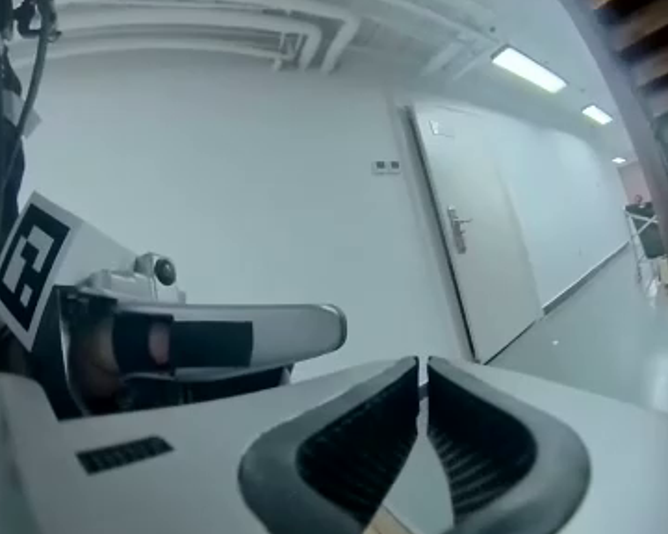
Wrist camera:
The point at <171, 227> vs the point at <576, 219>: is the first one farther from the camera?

No

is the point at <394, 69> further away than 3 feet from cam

Yes

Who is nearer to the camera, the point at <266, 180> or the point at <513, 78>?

point at <266, 180>

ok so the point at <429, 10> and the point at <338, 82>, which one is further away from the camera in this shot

point at <338, 82>

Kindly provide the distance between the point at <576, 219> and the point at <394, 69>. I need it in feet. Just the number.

9.4

